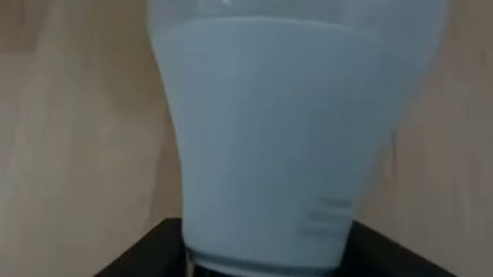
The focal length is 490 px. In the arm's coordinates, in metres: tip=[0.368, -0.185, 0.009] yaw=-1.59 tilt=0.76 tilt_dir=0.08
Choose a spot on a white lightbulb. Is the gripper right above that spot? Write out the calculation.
White lightbulb: pixel (291, 78)
Going straight down, the gripper lands at: (256, 240)
Offset right in the image ≈ 0.007 m
Offset up in the image ≈ 0.017 m
Image right, in the arm's axes = (cos(yaw), sin(yaw)) = (cos(-1.59), sin(-1.59)) = (-0.019, -1.000)
Image up, in the arm's axes = (-sin(yaw), cos(yaw)) = (1.000, -0.019)
Move = offset right × image right + offset up × image up = 0.007 × (-0.019, -1.000) + 0.017 × (1.000, -0.019) = (0.017, -0.007) m
Goal = tip + move = (0.368, -0.185) + (0.017, -0.007) = (0.385, -0.192) m
Length of the move = √(0.017² + (-0.007)²) = 0.018 m
Lined up (within 0.02 m)? 0.018 < 0.02, so yes
